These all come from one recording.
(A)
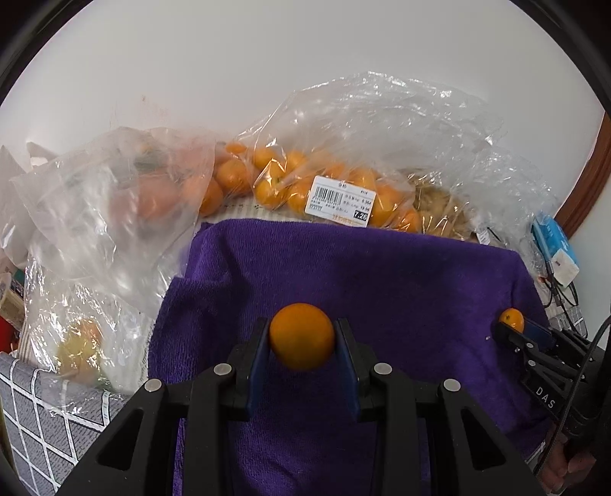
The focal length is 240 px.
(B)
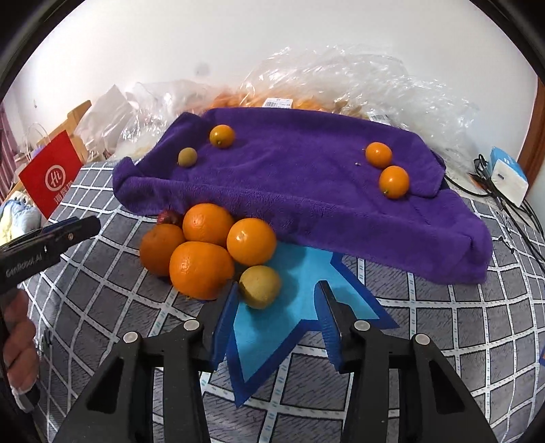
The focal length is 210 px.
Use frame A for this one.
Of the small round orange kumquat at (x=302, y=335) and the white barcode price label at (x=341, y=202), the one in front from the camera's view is the small round orange kumquat.
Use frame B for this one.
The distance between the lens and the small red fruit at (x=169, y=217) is 16 cm.
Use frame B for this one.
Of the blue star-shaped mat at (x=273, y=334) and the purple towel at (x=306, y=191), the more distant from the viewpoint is the purple towel.
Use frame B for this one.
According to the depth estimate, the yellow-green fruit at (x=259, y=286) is 11 cm from the camera.
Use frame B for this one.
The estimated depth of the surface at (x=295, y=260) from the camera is 15 cm.
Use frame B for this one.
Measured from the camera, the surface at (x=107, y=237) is 17 cm away.
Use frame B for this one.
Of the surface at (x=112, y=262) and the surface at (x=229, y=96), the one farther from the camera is the surface at (x=229, y=96).
